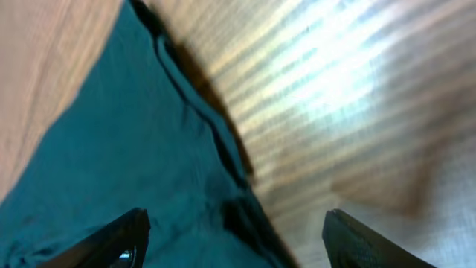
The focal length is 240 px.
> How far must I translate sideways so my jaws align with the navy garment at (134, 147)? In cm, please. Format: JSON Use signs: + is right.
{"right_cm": -7.2}
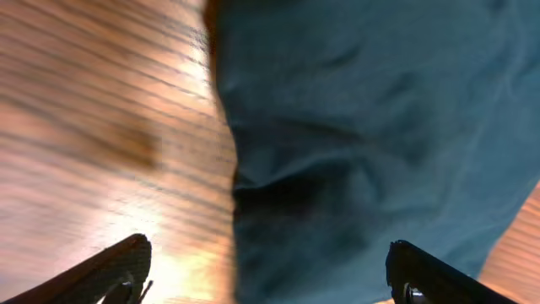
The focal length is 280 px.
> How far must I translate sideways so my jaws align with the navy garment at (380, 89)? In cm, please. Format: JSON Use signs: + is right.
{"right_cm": 4.6}
